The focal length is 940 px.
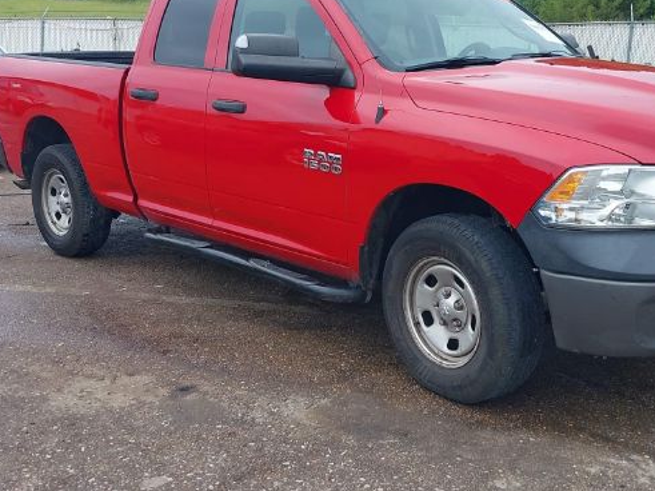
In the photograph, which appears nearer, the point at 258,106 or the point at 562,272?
the point at 562,272

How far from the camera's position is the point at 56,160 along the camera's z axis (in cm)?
666

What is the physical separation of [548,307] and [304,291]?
1465 mm

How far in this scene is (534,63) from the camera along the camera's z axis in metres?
4.59

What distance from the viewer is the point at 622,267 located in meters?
3.49

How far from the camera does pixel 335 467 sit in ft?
12.1

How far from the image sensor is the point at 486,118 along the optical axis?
3863 millimetres

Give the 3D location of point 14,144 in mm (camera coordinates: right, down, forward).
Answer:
(-2378, -768, 7201)

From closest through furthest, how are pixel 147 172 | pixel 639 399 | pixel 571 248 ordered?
pixel 571 248
pixel 639 399
pixel 147 172

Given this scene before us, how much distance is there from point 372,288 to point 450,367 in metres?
0.61

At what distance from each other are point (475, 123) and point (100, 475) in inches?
79.8

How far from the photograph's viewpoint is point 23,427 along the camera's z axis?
410 cm

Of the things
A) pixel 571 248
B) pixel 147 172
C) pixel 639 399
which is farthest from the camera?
pixel 147 172

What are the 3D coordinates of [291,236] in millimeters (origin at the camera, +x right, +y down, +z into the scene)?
(-184, -46, 4843)

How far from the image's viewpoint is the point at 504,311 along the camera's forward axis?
149 inches

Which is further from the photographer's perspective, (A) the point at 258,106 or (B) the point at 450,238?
(A) the point at 258,106

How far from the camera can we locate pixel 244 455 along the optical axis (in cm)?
380

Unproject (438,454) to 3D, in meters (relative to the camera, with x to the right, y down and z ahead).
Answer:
(0.44, 0.82, 3.75)

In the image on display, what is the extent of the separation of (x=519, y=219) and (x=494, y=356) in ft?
1.94

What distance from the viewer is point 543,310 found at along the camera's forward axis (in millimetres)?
3896

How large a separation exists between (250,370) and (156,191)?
5.12 ft

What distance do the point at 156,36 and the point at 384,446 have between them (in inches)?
123

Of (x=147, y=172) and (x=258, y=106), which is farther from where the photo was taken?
(x=147, y=172)
